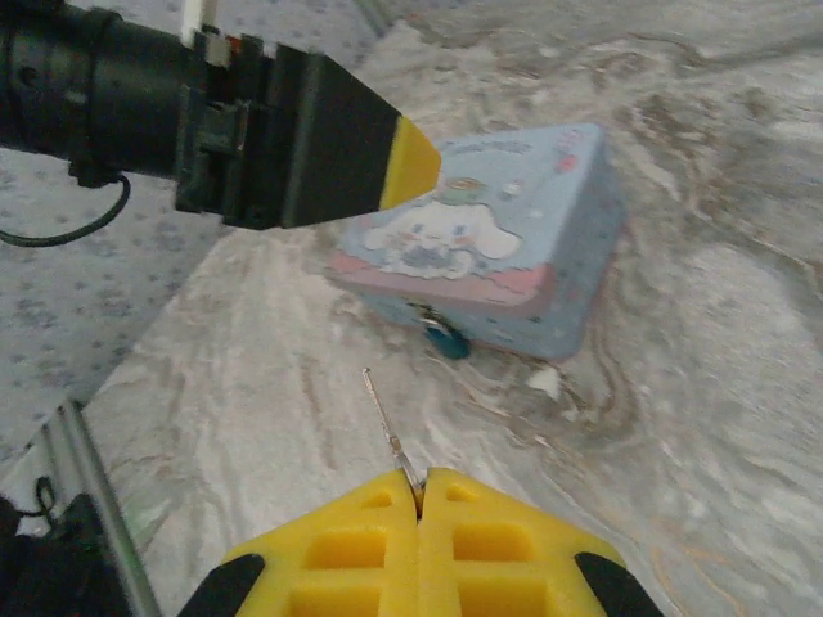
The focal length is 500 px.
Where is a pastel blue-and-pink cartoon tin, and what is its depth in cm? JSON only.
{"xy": [515, 257], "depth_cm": 27.3}
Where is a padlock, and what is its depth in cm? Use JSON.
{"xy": [449, 339], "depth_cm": 33.8}
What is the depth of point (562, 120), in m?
0.43
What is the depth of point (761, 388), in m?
0.24
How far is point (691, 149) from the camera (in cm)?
34.2
